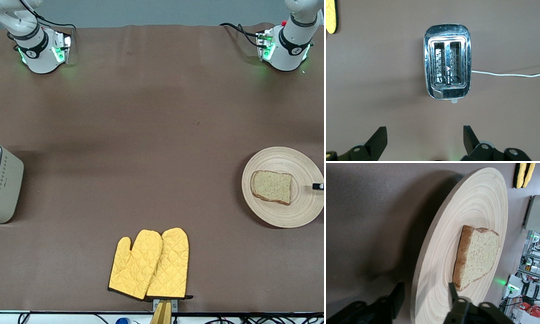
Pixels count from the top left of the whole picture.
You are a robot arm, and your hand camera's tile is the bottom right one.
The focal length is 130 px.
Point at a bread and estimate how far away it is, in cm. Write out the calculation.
Location: (478, 253)
Edges: (470, 283), (482, 227)
Size in the image = √((482 - 470)² + (283 - 227)²) = 57 px
Physical size ≈ 11.3 cm
Depth = focal length · physical size / size in the image = 130 · 11.3 / 57 = 25.8 cm
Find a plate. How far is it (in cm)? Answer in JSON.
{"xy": [483, 203], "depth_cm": 22.9}
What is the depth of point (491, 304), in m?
0.111
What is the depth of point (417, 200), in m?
0.153
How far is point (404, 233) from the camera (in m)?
0.150
